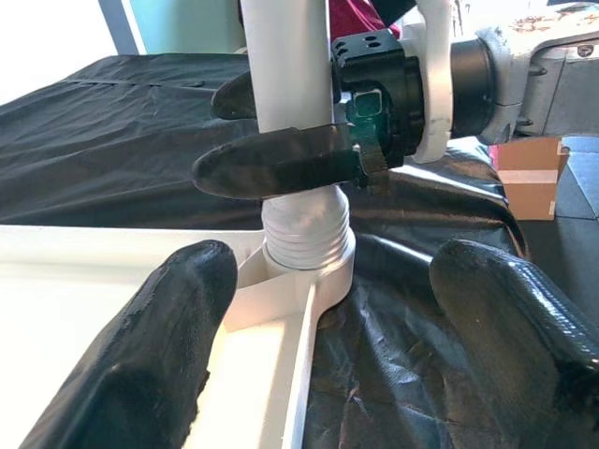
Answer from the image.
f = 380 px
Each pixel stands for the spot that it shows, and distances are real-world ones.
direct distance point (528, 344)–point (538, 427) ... 0.5 inches.
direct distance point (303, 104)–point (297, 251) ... 3.1 inches.
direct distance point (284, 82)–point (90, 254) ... 6.9 inches.
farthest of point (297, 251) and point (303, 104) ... Point (297, 251).
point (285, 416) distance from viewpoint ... 6.7 inches.
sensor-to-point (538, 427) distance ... 2.5 inches.
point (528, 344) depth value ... 2.6 inches.
